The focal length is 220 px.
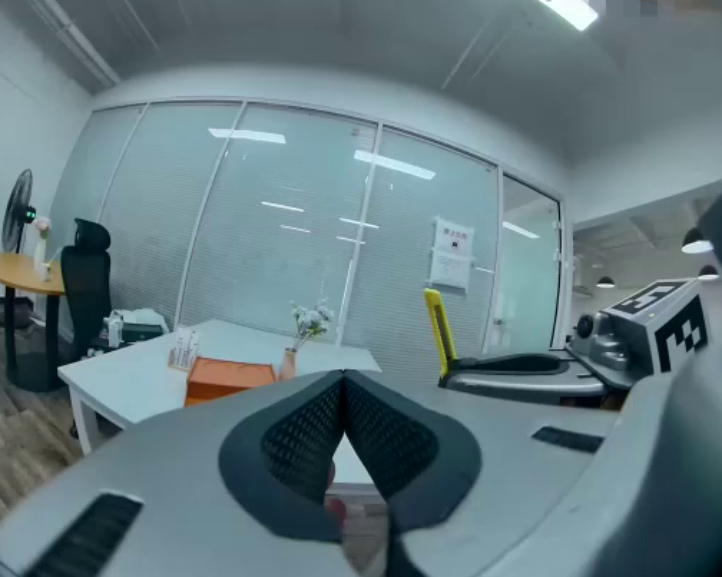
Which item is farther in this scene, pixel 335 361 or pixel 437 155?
pixel 437 155

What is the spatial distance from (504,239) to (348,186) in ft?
4.415

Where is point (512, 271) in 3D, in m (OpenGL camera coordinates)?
(1.263, 0.113, -1.615)

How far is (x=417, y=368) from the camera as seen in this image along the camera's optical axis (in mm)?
1474

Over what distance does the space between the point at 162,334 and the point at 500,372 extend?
1575 mm

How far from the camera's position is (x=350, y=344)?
1388 mm

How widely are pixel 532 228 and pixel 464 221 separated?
813 mm

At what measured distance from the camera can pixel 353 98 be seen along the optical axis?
1.352 meters

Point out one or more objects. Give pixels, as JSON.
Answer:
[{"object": "knife", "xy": [437, 335]}]

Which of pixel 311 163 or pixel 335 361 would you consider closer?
pixel 335 361

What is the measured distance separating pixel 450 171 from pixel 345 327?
1.424 metres

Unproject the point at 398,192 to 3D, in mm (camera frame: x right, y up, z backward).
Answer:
(276, 674, -1421)

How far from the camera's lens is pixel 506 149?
160.8 cm

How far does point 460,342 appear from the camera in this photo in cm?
152.8

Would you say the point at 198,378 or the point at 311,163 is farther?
the point at 311,163

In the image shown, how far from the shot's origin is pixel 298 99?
4.193 ft

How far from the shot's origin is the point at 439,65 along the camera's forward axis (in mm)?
1339

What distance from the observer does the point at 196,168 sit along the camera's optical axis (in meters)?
1.170
